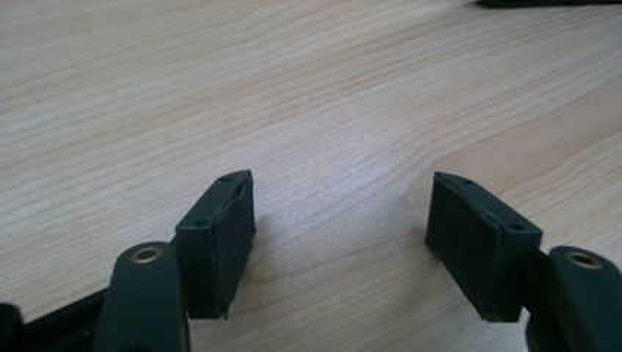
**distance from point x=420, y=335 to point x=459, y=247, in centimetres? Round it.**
The distance is about 3 centimeters.

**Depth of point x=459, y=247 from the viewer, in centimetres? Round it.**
8 centimeters.

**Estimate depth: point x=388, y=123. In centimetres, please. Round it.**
Somewhere near 13 centimeters.

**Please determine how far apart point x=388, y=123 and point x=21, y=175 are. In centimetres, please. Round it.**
roughly 14 centimeters

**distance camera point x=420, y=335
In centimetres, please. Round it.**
Maybe 9 centimeters.

